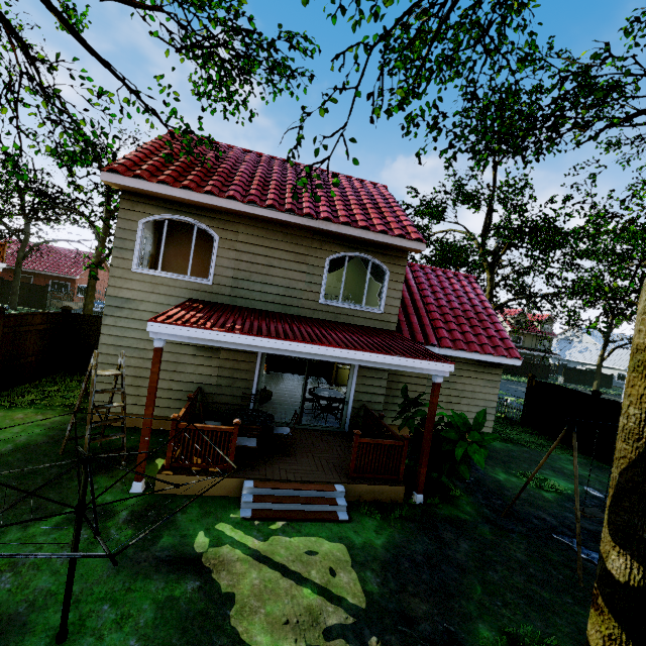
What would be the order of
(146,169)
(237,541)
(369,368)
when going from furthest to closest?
1. (369,368)
2. (146,169)
3. (237,541)

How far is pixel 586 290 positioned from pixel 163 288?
20969 millimetres

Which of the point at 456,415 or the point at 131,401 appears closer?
the point at 456,415

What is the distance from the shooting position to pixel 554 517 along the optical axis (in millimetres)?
7402

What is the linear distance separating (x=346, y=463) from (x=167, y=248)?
9.20 m

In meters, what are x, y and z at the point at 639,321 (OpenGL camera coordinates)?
(2.93, 0.01, -2.99)

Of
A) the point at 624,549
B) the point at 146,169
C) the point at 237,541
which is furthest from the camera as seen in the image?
the point at 146,169

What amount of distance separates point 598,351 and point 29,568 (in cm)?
7091

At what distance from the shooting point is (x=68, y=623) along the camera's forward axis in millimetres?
3492

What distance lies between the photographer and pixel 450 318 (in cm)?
1205

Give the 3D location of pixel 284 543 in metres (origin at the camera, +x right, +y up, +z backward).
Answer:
(-0.63, -3.55, -5.20)

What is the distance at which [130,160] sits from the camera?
8.37 meters

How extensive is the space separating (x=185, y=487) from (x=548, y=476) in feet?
33.4

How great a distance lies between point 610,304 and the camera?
7273mm

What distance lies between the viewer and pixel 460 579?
16.5ft

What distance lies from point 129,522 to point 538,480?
10301mm

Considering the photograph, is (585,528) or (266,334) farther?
(585,528)

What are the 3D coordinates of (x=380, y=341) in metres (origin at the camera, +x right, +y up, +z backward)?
(1.35, -0.44, -7.63)

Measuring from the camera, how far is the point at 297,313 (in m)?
9.30

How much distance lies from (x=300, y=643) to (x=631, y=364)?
4561 millimetres

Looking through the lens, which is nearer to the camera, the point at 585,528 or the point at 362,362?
the point at 362,362

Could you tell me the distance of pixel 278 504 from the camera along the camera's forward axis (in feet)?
19.7

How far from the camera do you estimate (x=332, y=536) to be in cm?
555
